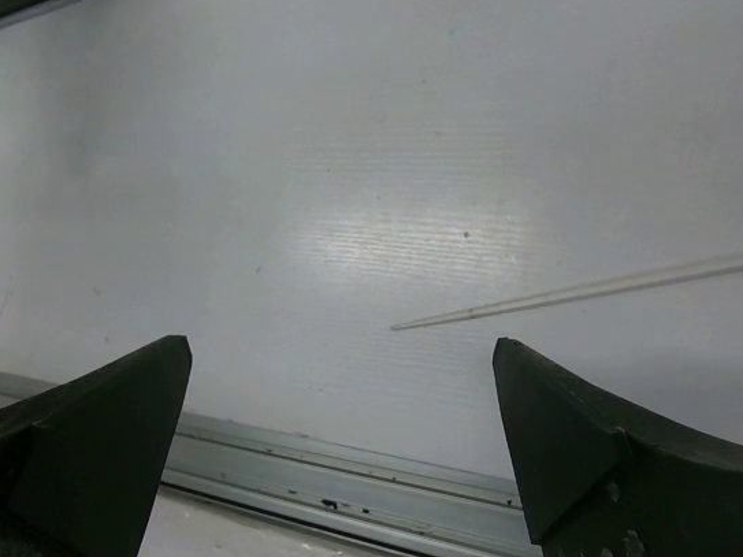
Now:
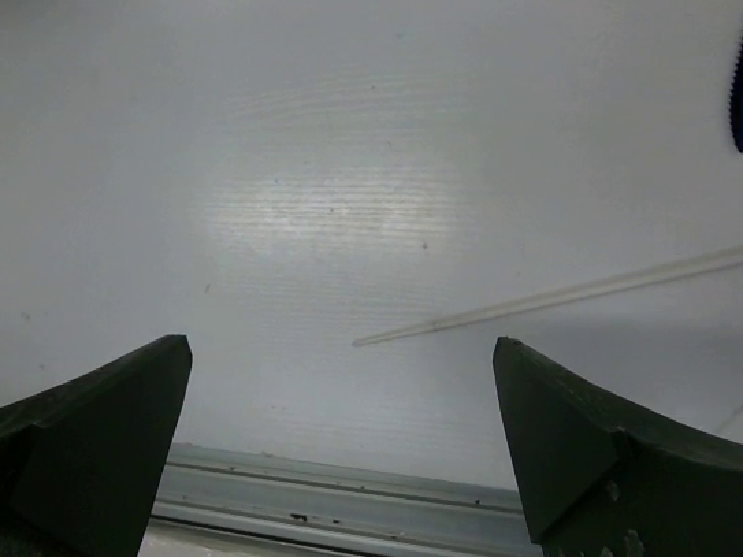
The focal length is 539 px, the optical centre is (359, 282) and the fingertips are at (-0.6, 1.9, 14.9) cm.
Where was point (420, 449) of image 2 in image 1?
[456, 439]
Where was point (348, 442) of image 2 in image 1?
[382, 429]
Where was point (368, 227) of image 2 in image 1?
[413, 214]
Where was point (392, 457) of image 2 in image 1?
[425, 447]
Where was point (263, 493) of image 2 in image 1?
[296, 476]
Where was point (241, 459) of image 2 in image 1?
[278, 439]
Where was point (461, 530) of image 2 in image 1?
[491, 530]
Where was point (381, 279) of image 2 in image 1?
[422, 265]
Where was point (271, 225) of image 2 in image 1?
[321, 212]
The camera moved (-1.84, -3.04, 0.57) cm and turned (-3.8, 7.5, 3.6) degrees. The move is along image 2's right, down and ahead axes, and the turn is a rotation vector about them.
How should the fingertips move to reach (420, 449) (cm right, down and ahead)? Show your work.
Same point in image 1: (456, 439)
Lens distortion: small
With the camera's turn undone = (456, 439) rotated by (3.8, -7.5, -3.6) degrees = (392, 395)
Disparity in y = 395 − 449 = -54 px
Pixels from centre = 395 − 282 = 113 px
Depth = (focal length × move down − pixels from centre × move ahead) ÷ disparity = (539 × (-3.04) − 113 × 0.57) ÷ (-54) = (-1638.56 − 64.41) ÷ (-54) = -1702.97 ÷ (-54) = 31.5 cm
Right of the camera = (x − centre x) × depth ÷ focal length = (420 − 359) × 31.5 ÷ 539 = 3.6 cm
Down from the camera = (y − centre y) × depth ÷ focal length = (449 − 282) × 31.5 ÷ 539 = 9.8 cm
From the fingertips = (right, down, depth) − fingertips = (3.6, 9.8, 31.5) − (-0.6, 1.9, 14.9) = (4.2, 7.9, 16.6) cm
Between the fingers? no
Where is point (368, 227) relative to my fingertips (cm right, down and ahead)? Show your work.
Same point in image 1: (413, 214)
Lens distortion: small
With the camera's turn undone = (413, 214) rotated by (3.8, -7.5, -3.6) degrees = (337, 177)
Disparity in y = 177 − 227 = -50 px
Pixels from centre = 177 − 282 = -105 px
Depth = (focal length × move down − pixels from centre × move ahead) ÷ disparity = (539 × (-3.04) − (-105) × 0.57) ÷ (-50) = (-1638.56 − (-59.85)) ÷ (-50) = -1578.71 ÷ (-50) = 31.6 cm
Right of the camera = (x − centre x) × depth ÷ focal length = (368 − 359) × 31.6 ÷ 539 = 0.5 cm
Down from the camera = (y − centre y) × depth ÷ focal length = (227 − 282) × 31.6 ÷ 539 = -3.2 cm
From the fingertips = (right, down, depth) − fingertips = (0.5, -3.2, 31.6) − (-0.6, 1.9, 14.9) = (1.1, -5.1, 16.7) cm
Between the fingers? no
